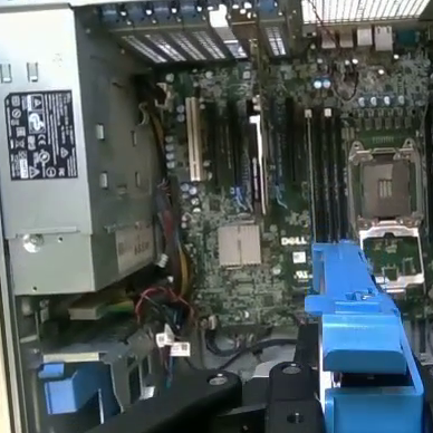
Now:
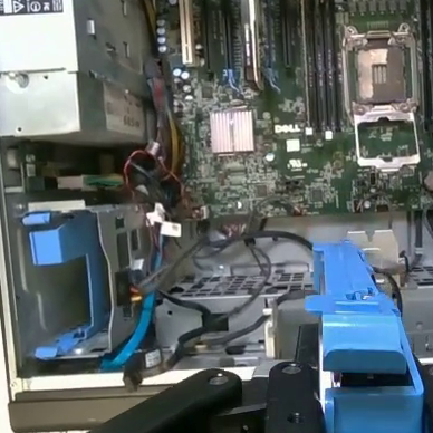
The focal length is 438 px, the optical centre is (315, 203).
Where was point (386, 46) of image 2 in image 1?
[391, 161]
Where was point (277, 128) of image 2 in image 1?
[283, 241]
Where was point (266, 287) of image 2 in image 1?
hidden
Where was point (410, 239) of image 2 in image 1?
[413, 344]
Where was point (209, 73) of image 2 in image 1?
[216, 188]
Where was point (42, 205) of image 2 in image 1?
[57, 357]
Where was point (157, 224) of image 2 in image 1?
[167, 347]
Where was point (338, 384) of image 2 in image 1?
on the gripper
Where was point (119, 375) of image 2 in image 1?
out of view
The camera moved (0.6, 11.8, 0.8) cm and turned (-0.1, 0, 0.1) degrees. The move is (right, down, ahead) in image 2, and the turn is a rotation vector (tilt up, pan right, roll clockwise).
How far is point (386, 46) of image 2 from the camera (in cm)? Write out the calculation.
In image 1: (391, 161)
Lens distortion: small
With the camera's turn undone = (391, 161) rotated by (0.1, 0, -0.1) degrees = (391, 160)
Disparity in y = 160 - 46 = 114 px
Pixels from centre = 160 - 203 = -43 px
Depth = (focal length · move down - pixels from centre · move ahead) / disparity = (438 · 11.8 - (-43) · 0.8) / 114 = (5168.4 - (-34.4)) / 114 = 5202.8 / 114 = 45.6 cm
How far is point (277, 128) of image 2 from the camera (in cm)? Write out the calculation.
In image 1: (283, 241)
Lens distortion: small
With the camera's turn undone = (283, 241) rotated by (0.1, 0, -0.1) degrees = (283, 240)
Disparity in y = 240 - 128 = 112 px
Pixels from centre = 240 - 203 = 37 px
Depth = (focal length · move down - pixels from centre · move ahead) / disparity = (438 · 11.8 - 37 · 0.8) / 112 = (5168.4 - 29.6) / 112 = 5138.8 / 112 = 45.9 cm
